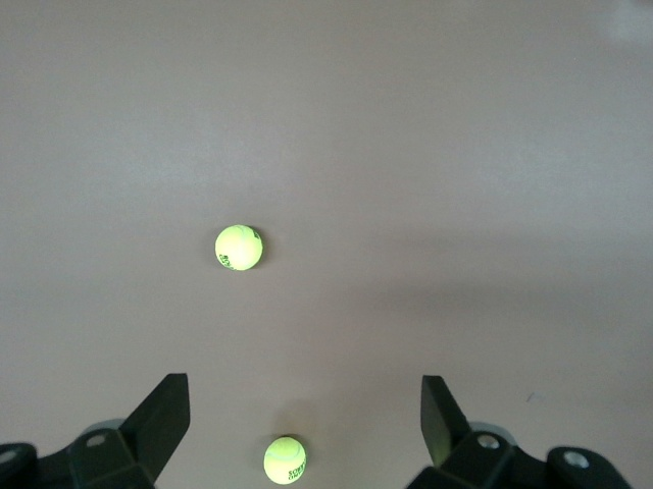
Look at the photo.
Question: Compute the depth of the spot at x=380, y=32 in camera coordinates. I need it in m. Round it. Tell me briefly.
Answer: Close to 0.58 m.

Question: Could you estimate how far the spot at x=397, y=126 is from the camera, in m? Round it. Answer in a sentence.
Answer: I'd say 0.60 m.

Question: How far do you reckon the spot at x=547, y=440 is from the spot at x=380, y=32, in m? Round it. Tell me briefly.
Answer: Best guess: 0.73 m.

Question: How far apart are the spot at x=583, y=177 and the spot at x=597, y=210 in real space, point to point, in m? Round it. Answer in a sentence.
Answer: I get 0.06 m.

